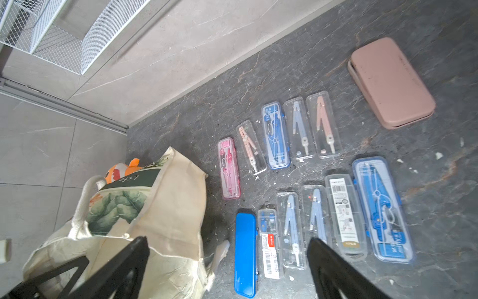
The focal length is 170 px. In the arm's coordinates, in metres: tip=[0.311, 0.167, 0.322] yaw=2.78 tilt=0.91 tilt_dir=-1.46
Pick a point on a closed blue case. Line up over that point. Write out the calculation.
Closed blue case: at (245, 253)
Spot straight below the gripper: (307, 219)
Error right in the picture: about -0.136 m
Error up in the picture: about -0.072 m
Picture right, in the arm's axes = (cos(yaw), sin(yaw)) = (cos(2.78), sin(2.78)) = (-0.935, 0.354)
Picture up, in the arm's axes = (-sin(yaw), cos(yaw)) = (-0.354, -0.935)
Move = error right * picture right + error up * picture up = -0.136 * (-0.935, 0.354) + (-0.072) * (-0.354, -0.935) = (0.153, 0.019) m
Target = tip + move = (0.311, 0.167) + (0.153, 0.019) = (0.464, 0.186) m
Distance to move = sqrt(0.153^2 + 0.019^2) = 0.154 m
Lined up already (within 0.02 m)? 0.154 >= 0.02, so no
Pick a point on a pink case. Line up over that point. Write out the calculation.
Pink case: at (390, 83)
Spot straight below the gripper: (307, 219)
Error right in the picture: about 0.178 m
Error up in the picture: about 0.233 m
Picture right, in the arm's axes = (cos(yaw), sin(yaw)) = (cos(2.78), sin(2.78)) = (-0.935, 0.354)
Picture up, in the arm's axes = (-sin(yaw), cos(yaw)) = (-0.354, -0.935)
Move = error right * picture right + error up * picture up = 0.178 * (-0.935, 0.354) + 0.233 * (-0.354, -0.935) = (-0.249, -0.155) m
Target = tip + move = (0.311, 0.167) + (-0.249, -0.155) = (0.062, 0.012) m
Distance to move = sqrt((-0.249)^2 + (-0.155)^2) = 0.293 m
Lined up already (within 0.02 m)? 0.293 >= 0.02, so no
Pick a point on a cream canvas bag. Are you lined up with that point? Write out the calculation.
Cream canvas bag: at (165, 207)
Spot straight below the gripper: (307, 219)
Error right in the picture: about -0.222 m
Error up in the picture: about 0.019 m
Picture right, in the arm's axes = (cos(yaw), sin(yaw)) = (cos(2.78), sin(2.78)) = (-0.935, 0.354)
Picture up, in the arm's axes = (-sin(yaw), cos(yaw)) = (-0.354, -0.935)
Move = error right * picture right + error up * picture up = -0.222 * (-0.935, 0.354) + 0.019 * (-0.354, -0.935) = (0.201, -0.096) m
Target = tip + move = (0.311, 0.167) + (0.201, -0.096) = (0.512, 0.071) m
Distance to move = sqrt(0.201^2 + (-0.096)^2) = 0.223 m
Lined up (within 0.02 m)? 0.223 >= 0.02, so no
